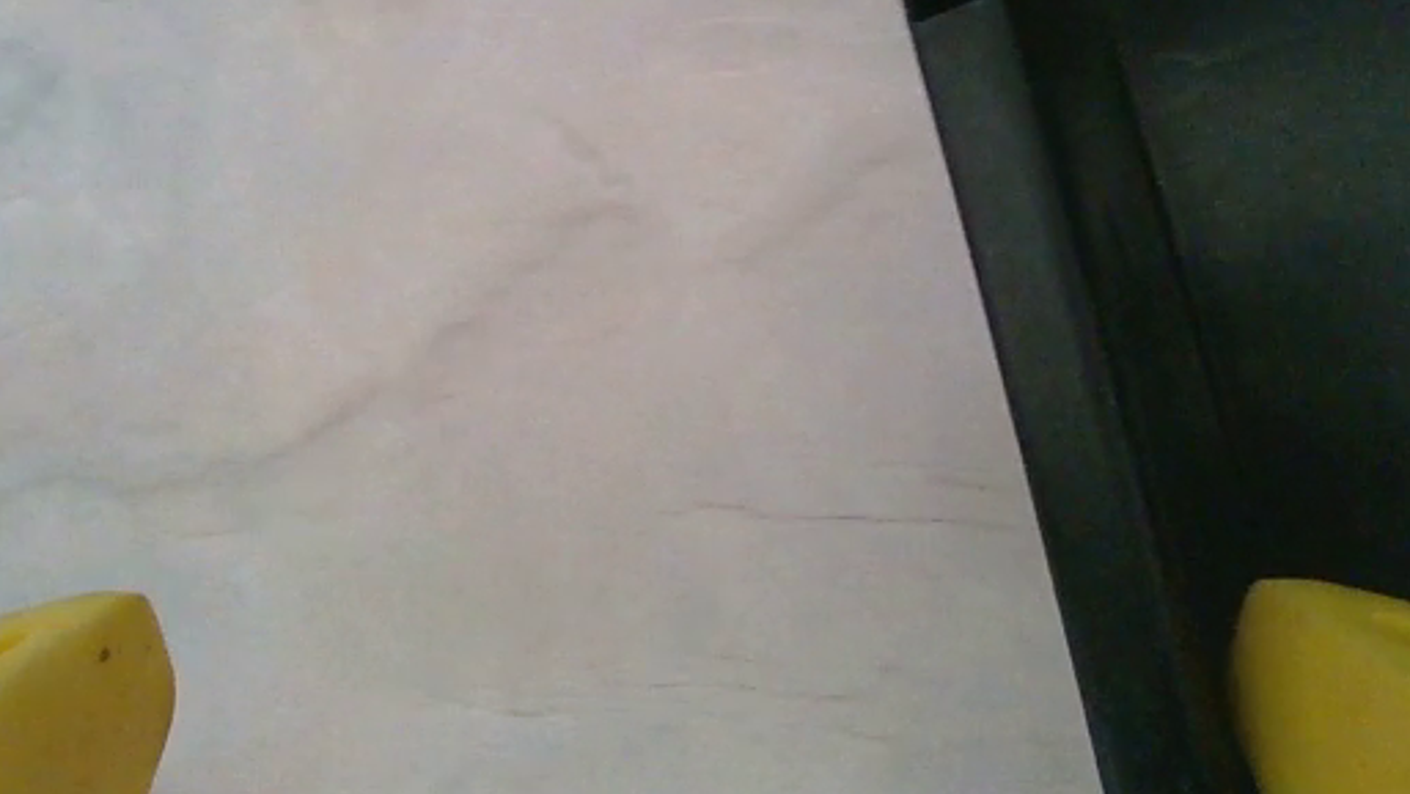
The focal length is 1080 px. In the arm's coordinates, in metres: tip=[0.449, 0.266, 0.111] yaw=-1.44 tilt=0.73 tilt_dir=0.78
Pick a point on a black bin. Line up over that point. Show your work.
Black bin: pixel (1295, 125)
Where the gripper would land: (974, 502)
Offset right in the image ~ 0.050 m
Offset up in the image ~ 0.055 m
Image right, in the arm's axes = (cos(yaw), sin(yaw)) = (cos(-1.44), sin(-1.44)) = (0.130, -0.991)
Image up, in the arm's axes = (-sin(yaw), cos(yaw)) = (0.991, 0.130)
Move = offset right * image right + offset up * image up = 0.050 * (0.130, -0.991) + 0.055 * (0.991, 0.130) = (0.061, -0.042) m
Goal = tip + move = (0.449, 0.266) + (0.061, -0.042) = (0.510, 0.224) m
Distance to move = sqrt(0.061**2 + (-0.042)**2) = 0.074 m
Lined up before the move (within 0.02 m)? 0.074 >= 0.02, so no
